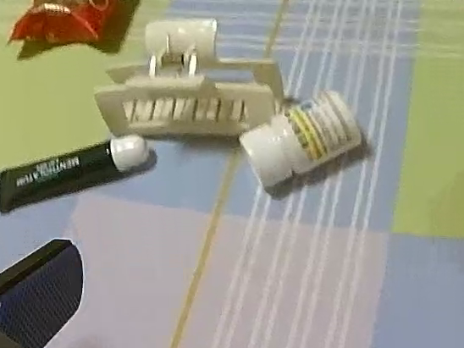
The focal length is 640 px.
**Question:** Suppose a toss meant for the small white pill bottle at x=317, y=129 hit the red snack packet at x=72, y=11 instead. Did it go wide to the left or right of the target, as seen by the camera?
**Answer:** left

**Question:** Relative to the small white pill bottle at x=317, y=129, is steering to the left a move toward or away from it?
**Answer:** away from

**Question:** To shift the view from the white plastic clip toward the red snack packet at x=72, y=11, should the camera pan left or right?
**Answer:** left

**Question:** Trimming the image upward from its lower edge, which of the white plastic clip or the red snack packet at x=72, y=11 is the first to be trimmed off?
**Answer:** the white plastic clip

